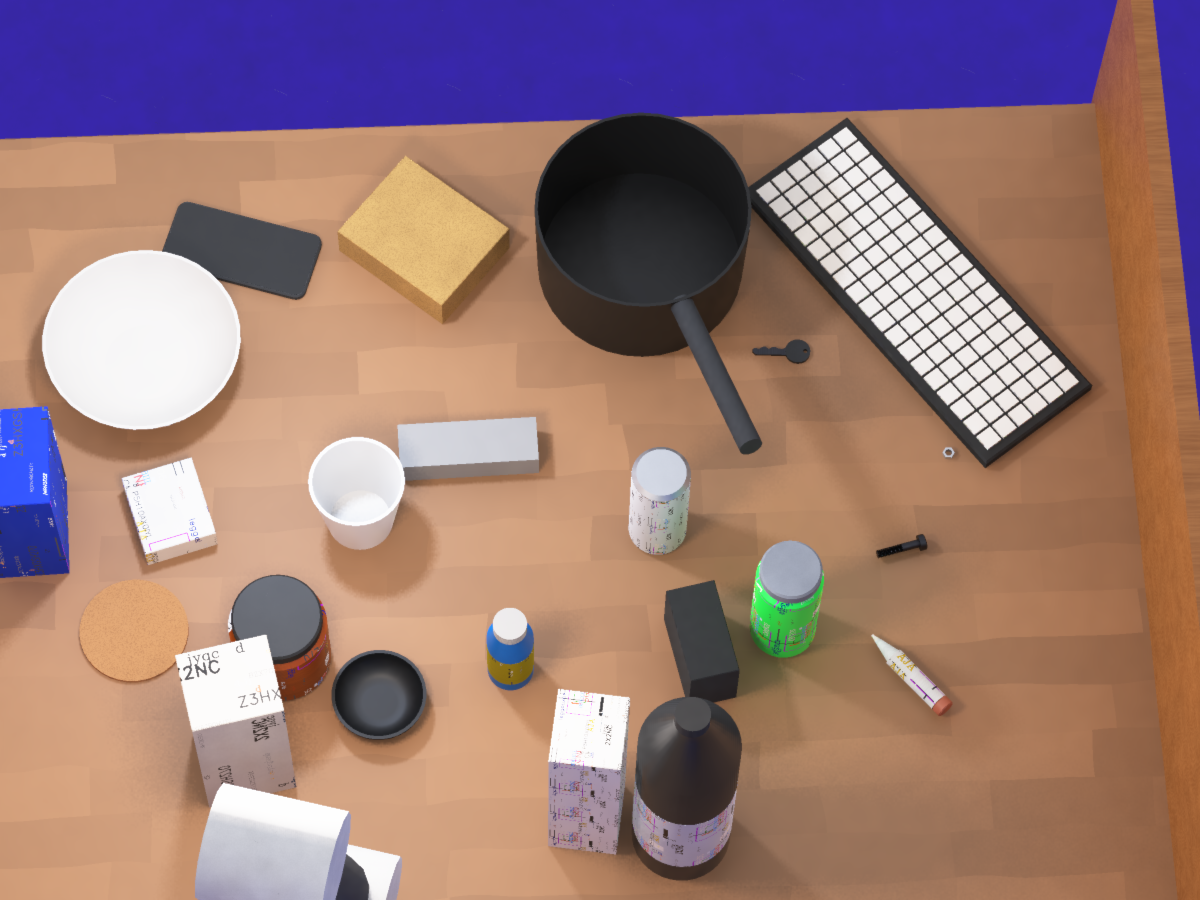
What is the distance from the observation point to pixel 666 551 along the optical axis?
12.426 feet

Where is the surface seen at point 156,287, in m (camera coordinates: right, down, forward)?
(-0.415, -0.152, 3.874)

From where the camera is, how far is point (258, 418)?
3846 mm

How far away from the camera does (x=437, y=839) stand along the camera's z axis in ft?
12.09

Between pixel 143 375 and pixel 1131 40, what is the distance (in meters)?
0.96

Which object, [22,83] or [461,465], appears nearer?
[461,465]

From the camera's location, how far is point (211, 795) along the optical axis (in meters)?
3.67

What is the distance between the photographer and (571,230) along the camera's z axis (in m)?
3.92

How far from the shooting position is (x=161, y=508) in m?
3.78

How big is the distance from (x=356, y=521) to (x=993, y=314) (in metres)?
0.63

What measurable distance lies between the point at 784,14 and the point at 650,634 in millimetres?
1344

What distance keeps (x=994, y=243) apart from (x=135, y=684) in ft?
2.99

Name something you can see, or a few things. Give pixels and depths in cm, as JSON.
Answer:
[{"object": "cup", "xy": [357, 490], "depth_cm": 381.4}, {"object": "coaster", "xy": [133, 630], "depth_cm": 375.6}]

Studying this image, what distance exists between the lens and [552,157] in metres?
3.83

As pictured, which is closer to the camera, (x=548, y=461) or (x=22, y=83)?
(x=548, y=461)

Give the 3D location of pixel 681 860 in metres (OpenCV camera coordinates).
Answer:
(0.071, 0.359, 3.619)

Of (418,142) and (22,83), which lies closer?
(418,142)

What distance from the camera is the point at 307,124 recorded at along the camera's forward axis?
484.1 centimetres
